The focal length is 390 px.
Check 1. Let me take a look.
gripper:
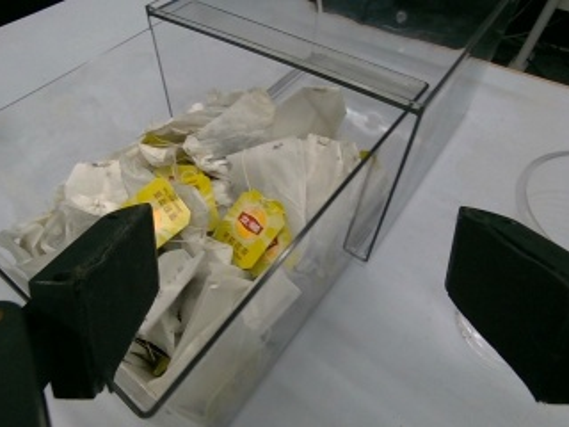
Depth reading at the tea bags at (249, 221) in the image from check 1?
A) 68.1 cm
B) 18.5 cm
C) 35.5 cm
B
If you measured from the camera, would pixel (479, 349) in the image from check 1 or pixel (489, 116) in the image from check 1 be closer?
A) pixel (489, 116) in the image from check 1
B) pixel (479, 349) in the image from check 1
B
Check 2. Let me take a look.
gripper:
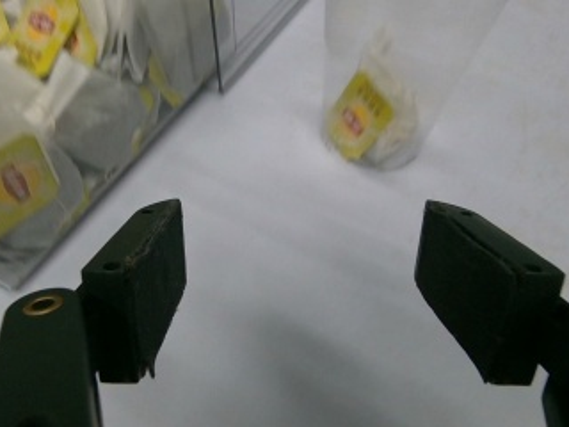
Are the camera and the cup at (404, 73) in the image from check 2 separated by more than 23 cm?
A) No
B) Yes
A
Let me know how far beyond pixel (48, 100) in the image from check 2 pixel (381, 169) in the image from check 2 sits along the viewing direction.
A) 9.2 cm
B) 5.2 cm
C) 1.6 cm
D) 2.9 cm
B
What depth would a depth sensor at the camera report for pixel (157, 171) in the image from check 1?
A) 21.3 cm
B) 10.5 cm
A
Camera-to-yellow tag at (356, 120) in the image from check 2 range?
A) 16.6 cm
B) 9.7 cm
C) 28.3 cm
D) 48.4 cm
A
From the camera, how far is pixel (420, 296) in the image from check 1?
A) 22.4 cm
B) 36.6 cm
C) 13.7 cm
A
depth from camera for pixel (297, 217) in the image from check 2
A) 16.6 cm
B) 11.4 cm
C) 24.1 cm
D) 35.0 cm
A
